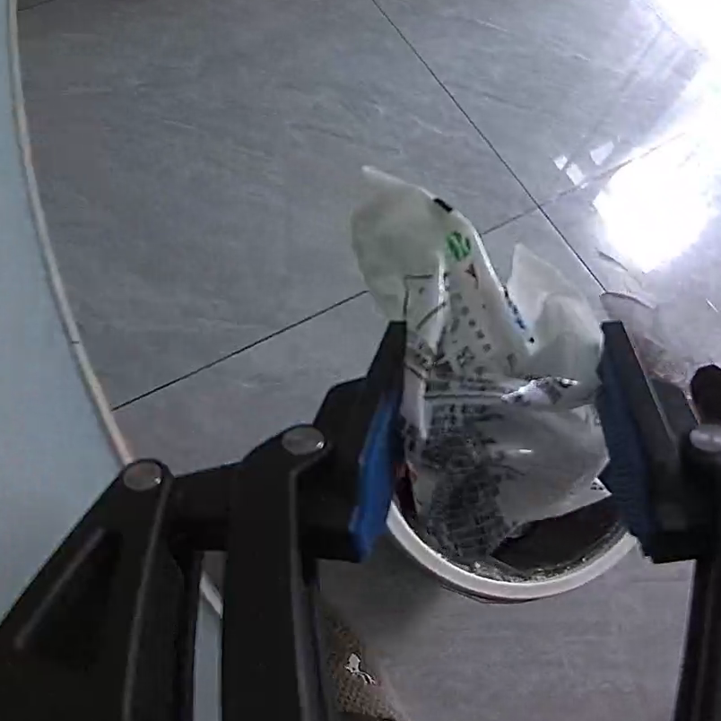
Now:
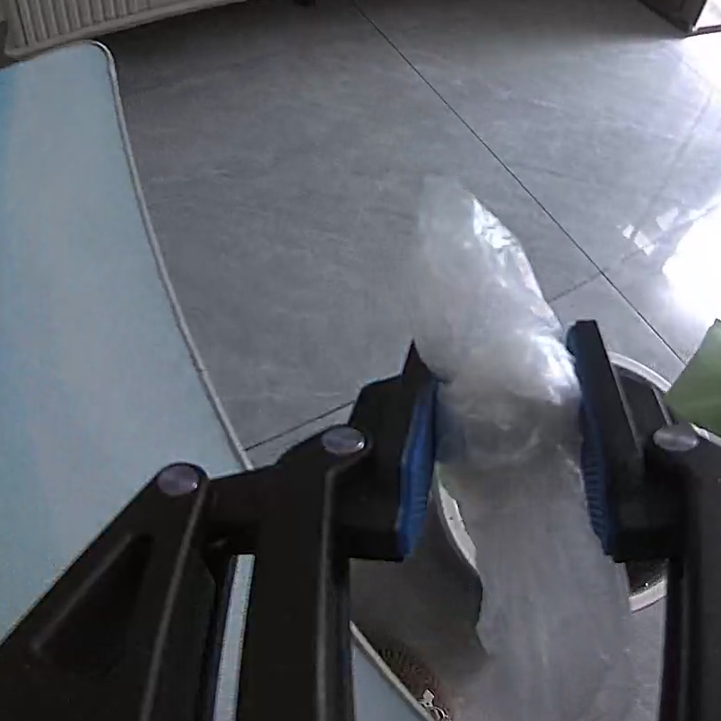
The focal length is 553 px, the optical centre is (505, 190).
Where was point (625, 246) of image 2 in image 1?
[560, 179]
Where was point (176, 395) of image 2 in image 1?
[46, 367]
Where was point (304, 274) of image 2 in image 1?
[224, 194]
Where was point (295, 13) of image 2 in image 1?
out of view
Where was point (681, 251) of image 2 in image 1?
[613, 188]
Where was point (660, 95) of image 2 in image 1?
[609, 27]
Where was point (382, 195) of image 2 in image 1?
[311, 111]
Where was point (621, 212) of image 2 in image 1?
[559, 144]
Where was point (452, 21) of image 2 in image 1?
out of view
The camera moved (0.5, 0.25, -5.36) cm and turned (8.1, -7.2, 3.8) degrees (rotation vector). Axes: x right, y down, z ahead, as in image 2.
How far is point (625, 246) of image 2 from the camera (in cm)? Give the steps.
Same point in image 1: (560, 179)
Lens distortion: small
With the camera's turn undone = (560, 179) rotated by (-8.1, 7.2, -3.8) degrees = (634, 252)
Disparity in x = 634 - 625 = 9 px, too small to triangulate
Depth by eye ~ 98.0 cm
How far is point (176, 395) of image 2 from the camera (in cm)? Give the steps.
Same point in image 1: (46, 367)
Lens distortion: too large to triangulate
Depth by eye ~ 19.6 cm
